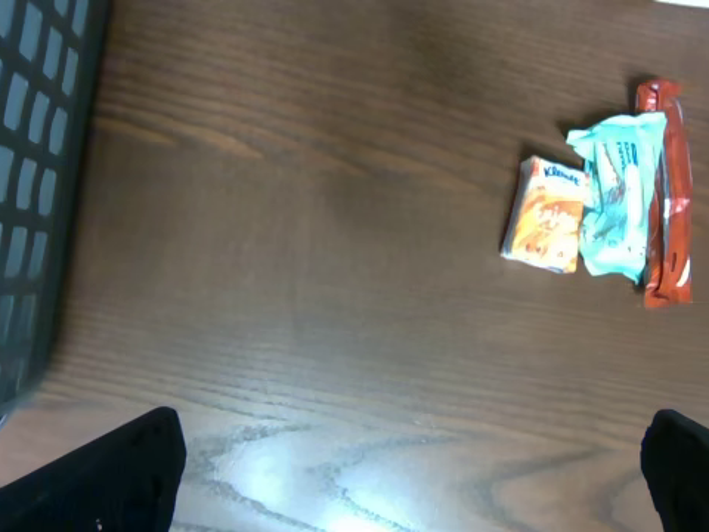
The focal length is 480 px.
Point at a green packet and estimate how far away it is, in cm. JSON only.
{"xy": [618, 147], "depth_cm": 33.6}
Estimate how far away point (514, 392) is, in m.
0.357
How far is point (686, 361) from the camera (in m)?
0.378
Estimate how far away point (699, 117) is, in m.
0.392
